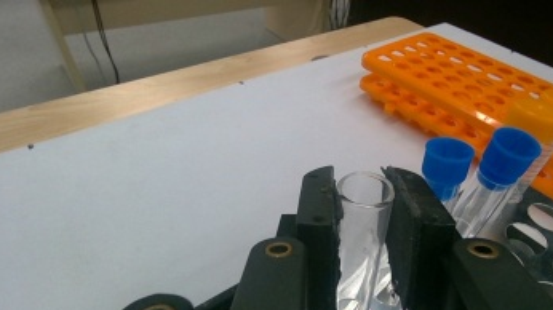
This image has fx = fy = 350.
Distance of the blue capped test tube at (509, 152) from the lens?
11.4cm
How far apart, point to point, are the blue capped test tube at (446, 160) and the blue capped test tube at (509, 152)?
2.1cm
